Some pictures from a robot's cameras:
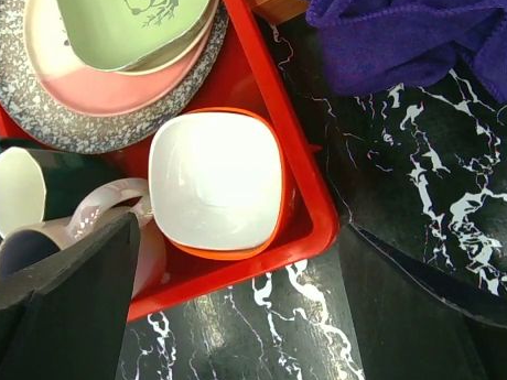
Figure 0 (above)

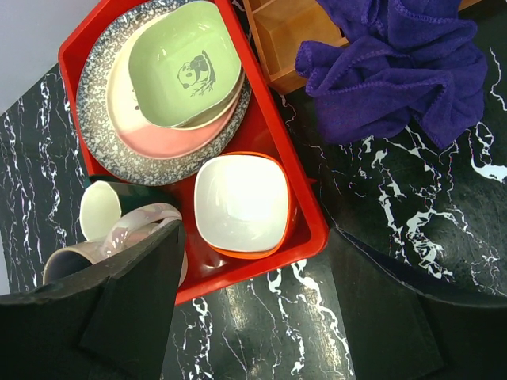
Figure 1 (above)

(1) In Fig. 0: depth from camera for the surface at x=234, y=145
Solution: 31.0 centimeters
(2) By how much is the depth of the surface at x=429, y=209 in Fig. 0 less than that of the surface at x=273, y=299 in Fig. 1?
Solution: 6.6 centimeters
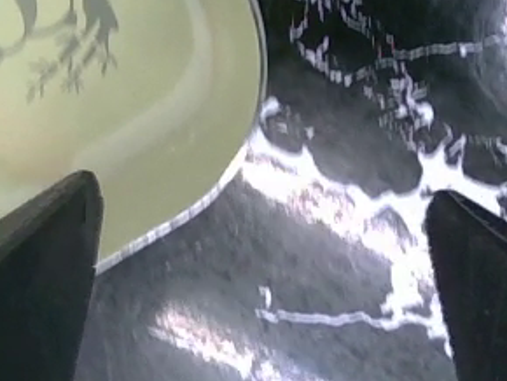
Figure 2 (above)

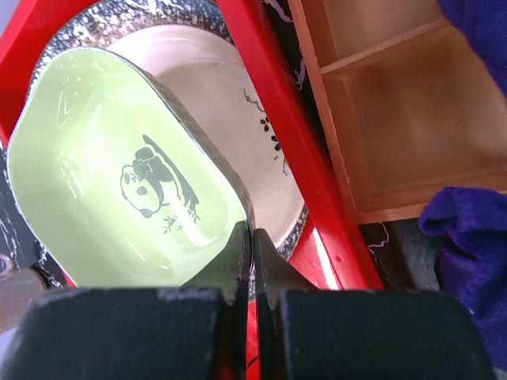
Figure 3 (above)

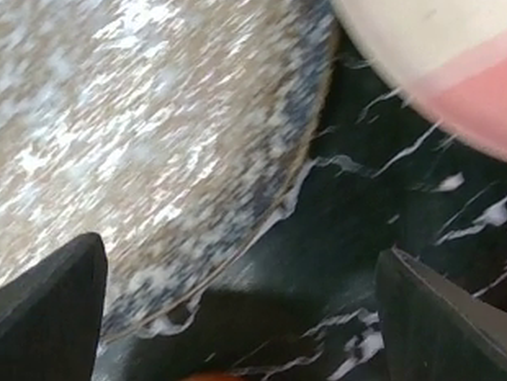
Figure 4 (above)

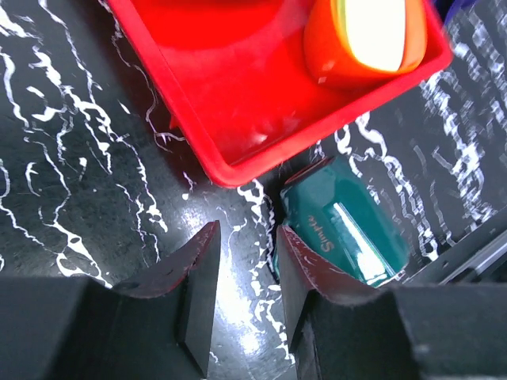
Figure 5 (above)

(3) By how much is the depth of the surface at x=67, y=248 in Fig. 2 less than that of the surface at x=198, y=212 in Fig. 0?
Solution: 19.6 centimeters
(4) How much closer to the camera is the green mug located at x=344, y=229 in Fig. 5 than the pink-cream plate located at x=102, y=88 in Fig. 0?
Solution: 15.1 centimeters
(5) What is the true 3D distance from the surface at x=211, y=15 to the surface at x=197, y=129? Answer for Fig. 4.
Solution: 4.3 centimeters
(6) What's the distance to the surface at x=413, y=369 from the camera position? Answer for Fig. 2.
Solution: 22.5 centimeters
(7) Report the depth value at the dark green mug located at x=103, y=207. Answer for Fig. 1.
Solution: 37.4 centimeters
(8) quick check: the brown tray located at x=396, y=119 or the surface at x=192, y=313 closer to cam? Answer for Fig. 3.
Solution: the surface at x=192, y=313
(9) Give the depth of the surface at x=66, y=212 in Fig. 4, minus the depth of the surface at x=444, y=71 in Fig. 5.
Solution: -17.4 centimeters
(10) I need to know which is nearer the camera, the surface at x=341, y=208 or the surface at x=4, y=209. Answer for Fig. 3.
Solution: the surface at x=341, y=208
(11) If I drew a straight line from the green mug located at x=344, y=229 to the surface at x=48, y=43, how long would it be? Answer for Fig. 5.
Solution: 29.5 centimeters
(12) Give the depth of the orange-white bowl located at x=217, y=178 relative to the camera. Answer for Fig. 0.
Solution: 31.9 centimeters
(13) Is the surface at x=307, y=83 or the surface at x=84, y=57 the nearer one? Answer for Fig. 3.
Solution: the surface at x=84, y=57
